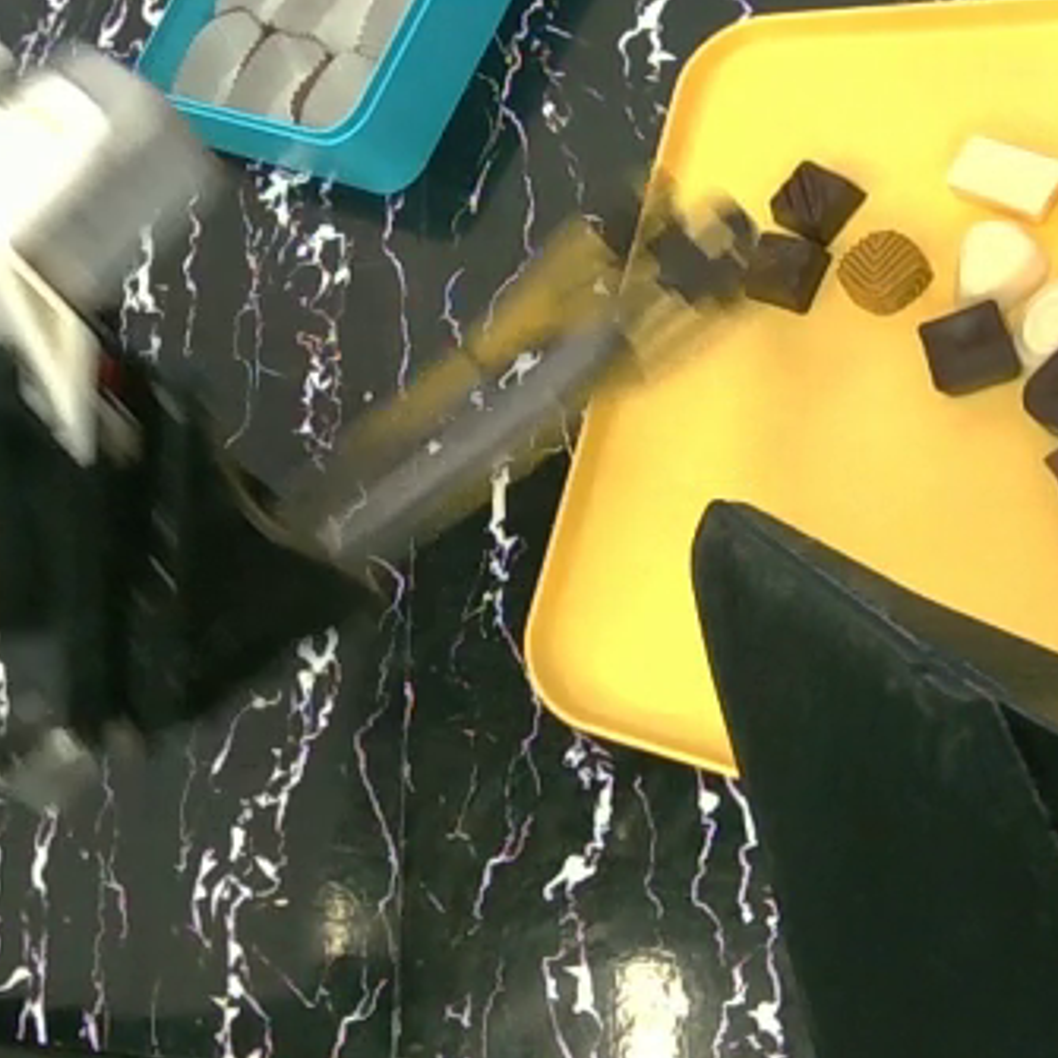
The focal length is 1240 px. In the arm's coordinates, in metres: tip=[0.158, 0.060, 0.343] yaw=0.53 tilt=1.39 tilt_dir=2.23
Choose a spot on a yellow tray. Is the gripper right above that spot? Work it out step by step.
Yellow tray: at (847, 519)
Spot straight below the gripper: (950, 825)
Offset right in the picture ≈ -0.012 m
Offset up in the picture ≈ 0.104 m
Picture right, in the arm's axes = (cos(yaw), sin(yaw)) = (cos(0.53), sin(0.53)) = (0.863, 0.506)
Picture up, in the arm's axes = (-sin(yaw), cos(yaw)) = (-0.506, 0.863)
Move = offset right × picture right + offset up × picture up = -0.012 × (0.863, 0.506) + 0.104 × (-0.506, 0.863) = (-0.063, 0.084) m
New position = tip + move = (0.158, 0.060) + (-0.063, 0.084) = (0.095, 0.144) m
Length of the move = √((-0.063)² + 0.084²) = 0.105 m
Lined up (within 0.02 m)? 0.105 ≥ 0.02, so no
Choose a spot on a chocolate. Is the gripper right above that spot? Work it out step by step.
Chocolate: at (974, 342)
Spot straight below the gripper: (950, 825)
Offset right in the picture ≈ 0.044 m
Offset up in the picture ≈ 0.150 m
Picture right, in the arm's axes = (cos(yaw), sin(yaw)) = (cos(0.53), sin(0.53)) = (0.863, 0.506)
Picture up, in the arm's axes = (-sin(yaw), cos(yaw)) = (-0.506, 0.863)
Move = offset right × picture right + offset up × picture up = 0.044 × (0.863, 0.506) + 0.150 × (-0.506, 0.863) = (-0.038, 0.152) m
New position = tip + move = (0.158, 0.060) + (-0.038, 0.152) = (0.120, 0.212) m
Length of the move = √((-0.038)² + 0.152²) = 0.157 m
Lined up (within 0.02 m)? 0.157 ≥ 0.02, so no
